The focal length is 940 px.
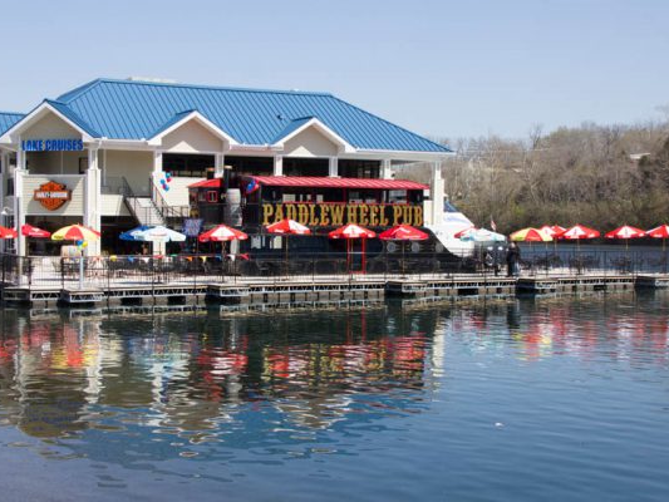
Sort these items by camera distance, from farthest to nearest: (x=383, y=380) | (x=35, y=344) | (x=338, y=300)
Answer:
(x=338, y=300)
(x=35, y=344)
(x=383, y=380)

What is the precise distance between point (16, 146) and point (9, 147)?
2.14 ft

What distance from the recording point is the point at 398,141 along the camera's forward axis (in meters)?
65.9

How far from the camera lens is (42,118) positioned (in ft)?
185

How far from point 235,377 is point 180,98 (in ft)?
135

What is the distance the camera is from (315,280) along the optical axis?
4862cm

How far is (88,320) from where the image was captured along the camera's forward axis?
38.8 m

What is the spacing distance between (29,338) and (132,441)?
16241mm

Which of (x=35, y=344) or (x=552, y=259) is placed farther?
(x=552, y=259)

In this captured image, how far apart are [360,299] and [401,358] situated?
17.6m

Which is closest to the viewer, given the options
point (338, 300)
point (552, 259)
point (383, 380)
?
point (383, 380)

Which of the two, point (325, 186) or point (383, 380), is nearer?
point (383, 380)

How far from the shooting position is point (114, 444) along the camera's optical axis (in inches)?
745

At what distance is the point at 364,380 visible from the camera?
1035 inches

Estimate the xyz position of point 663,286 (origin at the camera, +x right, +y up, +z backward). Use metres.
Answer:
(20.40, -2.22, -58.33)

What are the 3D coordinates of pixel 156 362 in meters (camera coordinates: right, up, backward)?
(-5.56, -3.46, -29.13)

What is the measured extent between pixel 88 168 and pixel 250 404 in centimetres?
3796

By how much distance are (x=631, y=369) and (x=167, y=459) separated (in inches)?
636

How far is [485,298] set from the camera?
5147 centimetres

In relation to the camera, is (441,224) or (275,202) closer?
(275,202)

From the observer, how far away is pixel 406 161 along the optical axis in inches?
2662

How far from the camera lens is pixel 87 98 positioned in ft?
202

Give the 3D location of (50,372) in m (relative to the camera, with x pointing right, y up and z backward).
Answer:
(-8.24, -3.52, -27.10)
